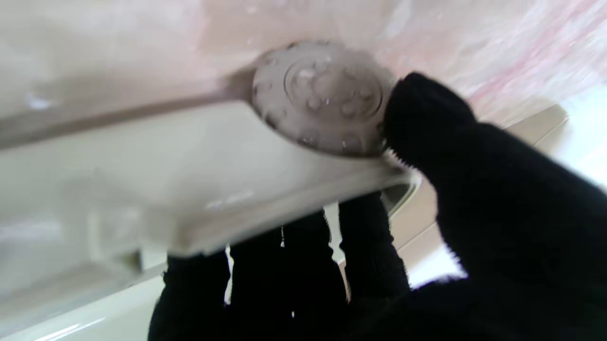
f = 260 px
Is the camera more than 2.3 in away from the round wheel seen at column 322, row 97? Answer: yes
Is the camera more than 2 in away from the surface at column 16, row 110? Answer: yes
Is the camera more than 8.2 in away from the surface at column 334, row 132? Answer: no
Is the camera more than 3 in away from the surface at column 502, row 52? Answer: yes
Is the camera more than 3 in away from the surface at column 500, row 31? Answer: yes
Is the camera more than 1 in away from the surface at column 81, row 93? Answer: yes
